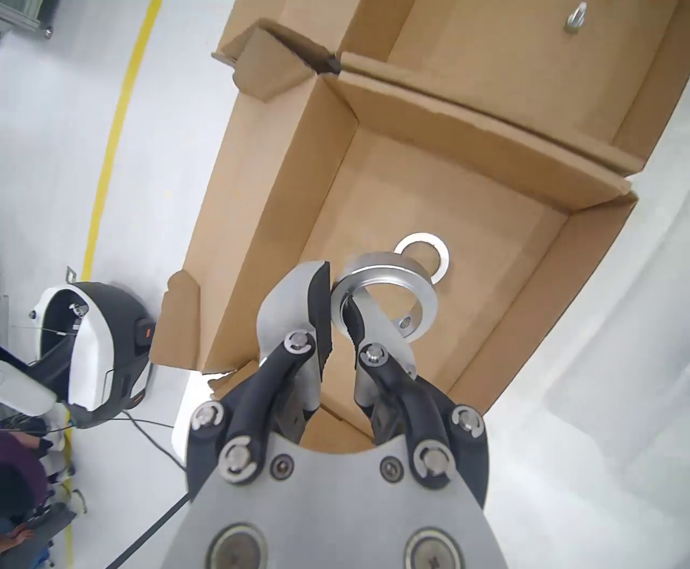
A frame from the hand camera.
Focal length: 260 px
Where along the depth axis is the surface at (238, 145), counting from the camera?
Around 14.5in.
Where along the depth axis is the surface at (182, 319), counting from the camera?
Around 13.6in.
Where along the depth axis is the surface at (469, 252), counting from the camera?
Around 8.9in.
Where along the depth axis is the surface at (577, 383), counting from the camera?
Around 8.3in.
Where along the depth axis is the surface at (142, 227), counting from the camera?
Around 52.6in.
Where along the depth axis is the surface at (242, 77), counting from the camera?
Around 12.2in.
